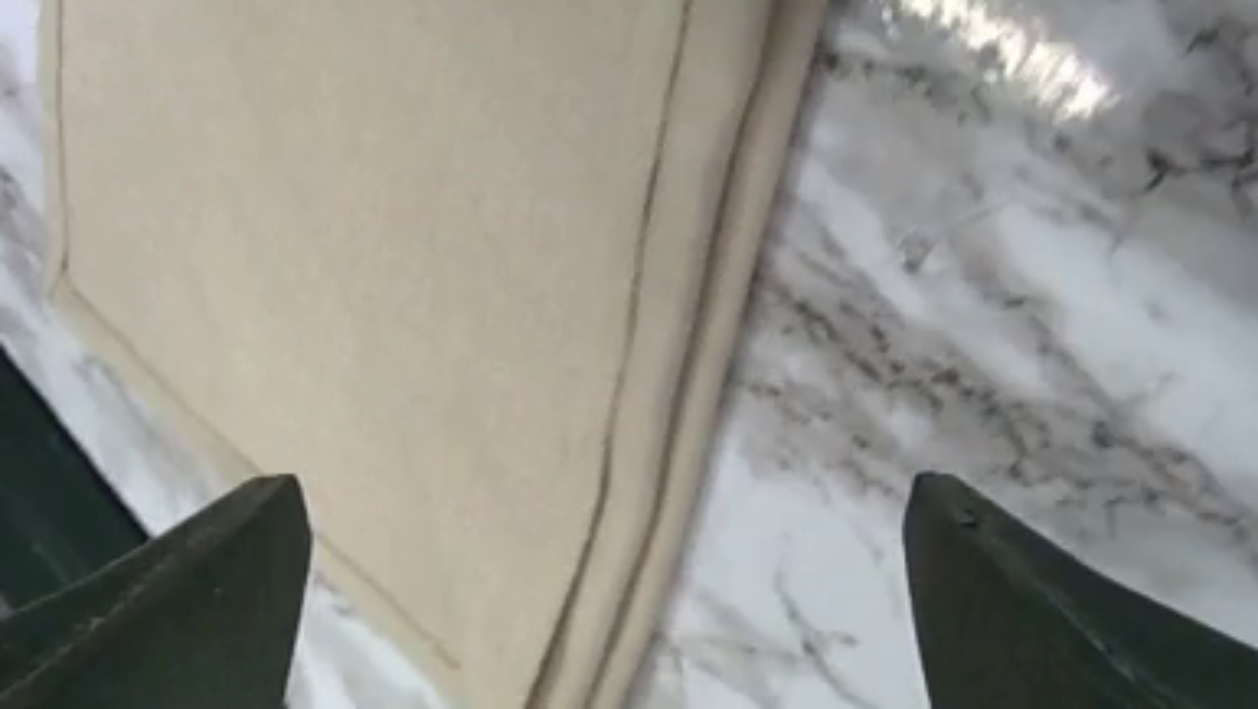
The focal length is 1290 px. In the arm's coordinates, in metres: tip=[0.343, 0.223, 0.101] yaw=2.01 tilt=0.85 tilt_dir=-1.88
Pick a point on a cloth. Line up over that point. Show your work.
Cloth: pixel (429, 60)
Going straight down, the gripper lands at: (948, 321)
Gap right in the picture ≈ -0.120 m
Gap up in the picture ≈ 0.034 m
Picture right, in the arm's axes = (cos(yaw), sin(yaw)) = (cos(2.01), sin(2.01)) = (-0.425, 0.905)
Picture up, in the arm's axes = (-sin(yaw), cos(yaw)) = (-0.905, -0.425)
Move = gap right × picture right + gap up × picture up = -0.120 × (-0.425, 0.905) + 0.034 × (-0.905, -0.425) = (0.020, -0.123) m
New position = tip + move = (0.343, 0.223) + (0.020, -0.123) = (0.363, 0.100) m
Length of the move = √(0.020² + (-0.123)²) = 0.125 m
Lined up before moving (within 0.02 m)? 0.125 ≥ 0.02, so no
